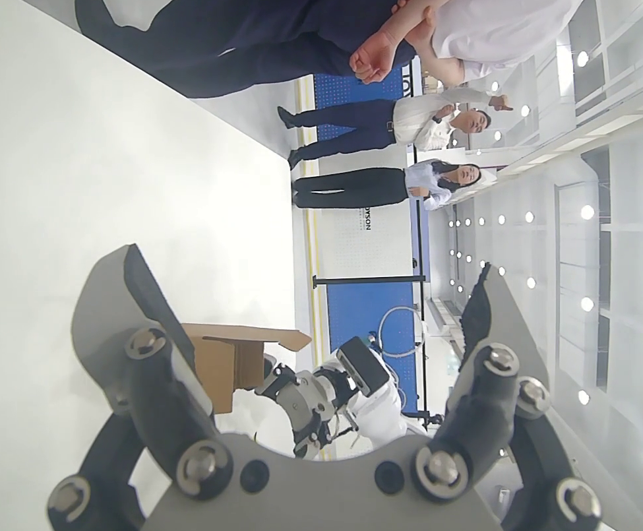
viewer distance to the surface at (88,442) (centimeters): 27.8
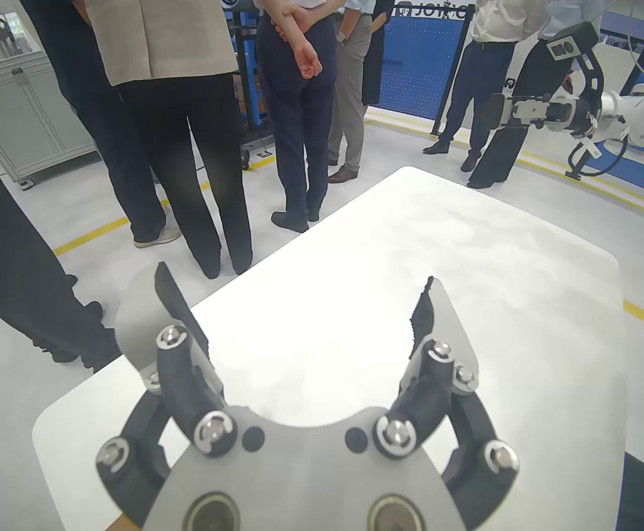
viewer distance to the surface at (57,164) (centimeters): 216.7
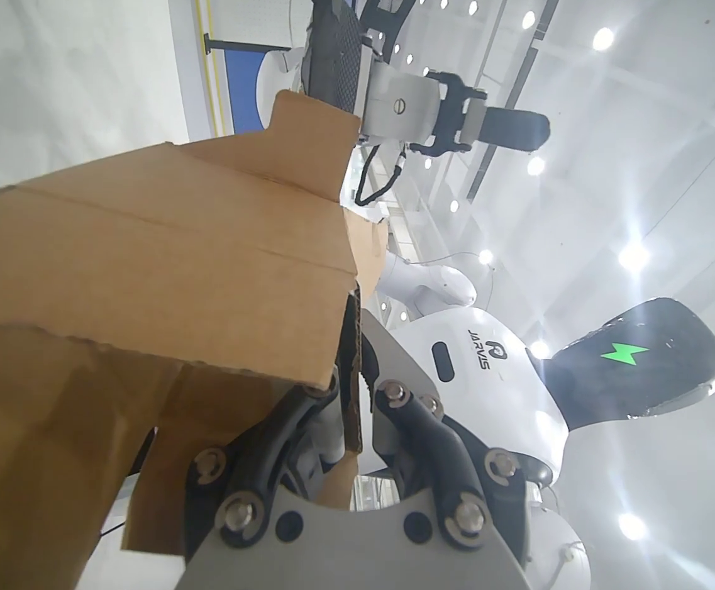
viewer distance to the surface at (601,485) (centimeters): 319.8
